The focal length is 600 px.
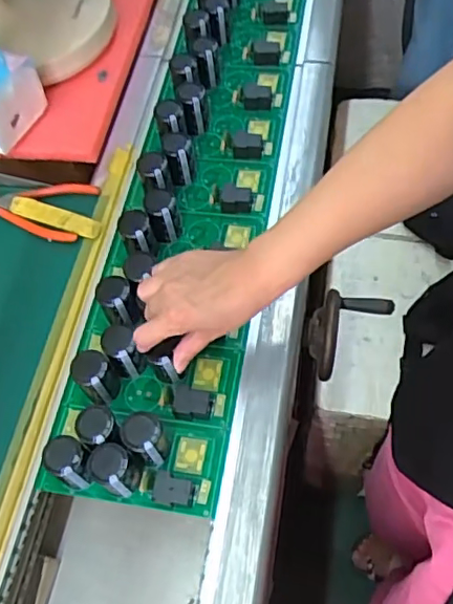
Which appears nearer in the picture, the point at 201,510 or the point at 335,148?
the point at 201,510

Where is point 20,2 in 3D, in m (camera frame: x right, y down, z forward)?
(-0.244, -0.355, 0.712)

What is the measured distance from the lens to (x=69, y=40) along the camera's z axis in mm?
701

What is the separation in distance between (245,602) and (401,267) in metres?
0.544

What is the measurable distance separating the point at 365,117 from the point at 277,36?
0.932ft

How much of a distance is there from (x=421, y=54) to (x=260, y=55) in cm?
34.3

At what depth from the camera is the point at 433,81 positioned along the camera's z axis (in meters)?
0.402

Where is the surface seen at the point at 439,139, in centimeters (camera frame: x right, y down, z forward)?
(14.2, -10.8, 40.1)

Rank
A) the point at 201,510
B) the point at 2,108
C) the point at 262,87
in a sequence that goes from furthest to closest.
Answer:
the point at 262,87
the point at 2,108
the point at 201,510

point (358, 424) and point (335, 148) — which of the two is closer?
point (358, 424)

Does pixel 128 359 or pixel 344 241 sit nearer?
pixel 344 241

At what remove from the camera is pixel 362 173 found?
0.428 meters

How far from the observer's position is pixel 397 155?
413 millimetres

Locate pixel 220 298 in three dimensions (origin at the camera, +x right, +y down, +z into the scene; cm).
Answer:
(-0.5, -0.3, 47.2)

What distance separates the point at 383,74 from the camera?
1.534 metres

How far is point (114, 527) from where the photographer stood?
0.601m

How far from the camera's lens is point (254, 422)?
1.763 feet

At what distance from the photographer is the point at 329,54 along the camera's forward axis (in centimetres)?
73.6

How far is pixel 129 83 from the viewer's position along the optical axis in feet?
2.362

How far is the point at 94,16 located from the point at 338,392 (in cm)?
55.2

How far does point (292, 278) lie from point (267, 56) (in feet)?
1.294

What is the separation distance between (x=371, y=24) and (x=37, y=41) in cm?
96.5

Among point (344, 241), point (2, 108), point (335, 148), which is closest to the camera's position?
point (344, 241)
